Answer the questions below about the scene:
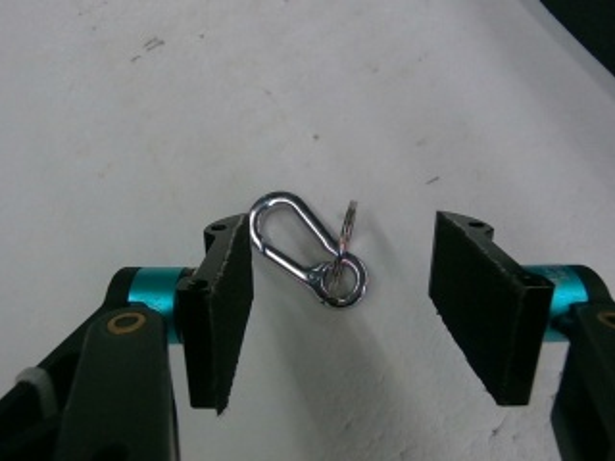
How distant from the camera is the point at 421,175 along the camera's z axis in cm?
14.4

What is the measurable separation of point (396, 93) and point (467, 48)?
0.105ft

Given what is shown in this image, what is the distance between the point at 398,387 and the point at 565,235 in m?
0.07

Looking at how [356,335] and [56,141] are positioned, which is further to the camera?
[56,141]

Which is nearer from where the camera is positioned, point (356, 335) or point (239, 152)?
point (356, 335)

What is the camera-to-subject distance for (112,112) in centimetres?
16.6

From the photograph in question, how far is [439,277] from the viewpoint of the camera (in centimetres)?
9.9

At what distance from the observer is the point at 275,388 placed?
131 mm

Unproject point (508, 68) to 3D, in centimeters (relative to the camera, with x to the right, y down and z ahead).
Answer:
(7.3, -5.9, 15.2)

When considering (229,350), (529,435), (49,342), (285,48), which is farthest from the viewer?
(285,48)

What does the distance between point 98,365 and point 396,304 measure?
0.10m

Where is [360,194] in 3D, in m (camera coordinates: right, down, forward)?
(0.018, -0.012, 0.145)

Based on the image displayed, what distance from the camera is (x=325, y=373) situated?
0.13 m

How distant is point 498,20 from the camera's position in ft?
0.52

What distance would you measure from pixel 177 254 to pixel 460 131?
108 millimetres

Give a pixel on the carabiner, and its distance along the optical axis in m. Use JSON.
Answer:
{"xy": [306, 248], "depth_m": 0.142}

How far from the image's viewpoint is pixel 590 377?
0.200 feet

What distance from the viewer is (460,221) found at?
0.303 ft
